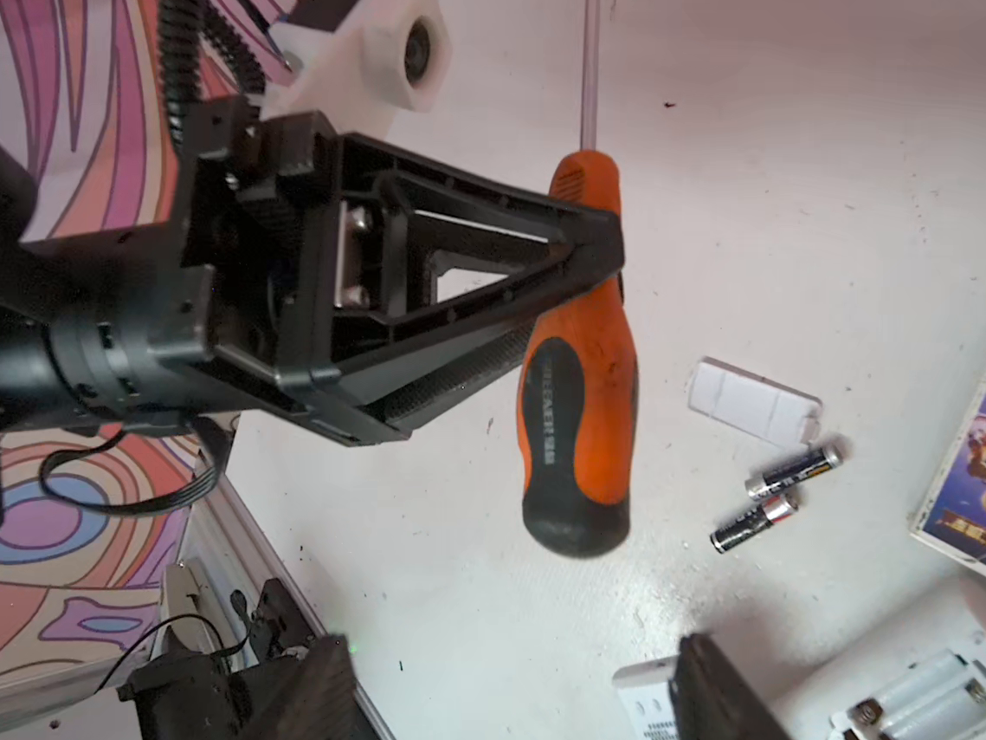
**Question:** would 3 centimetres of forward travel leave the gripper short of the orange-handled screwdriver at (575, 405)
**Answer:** yes

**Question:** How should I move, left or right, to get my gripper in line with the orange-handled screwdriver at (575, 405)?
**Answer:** right

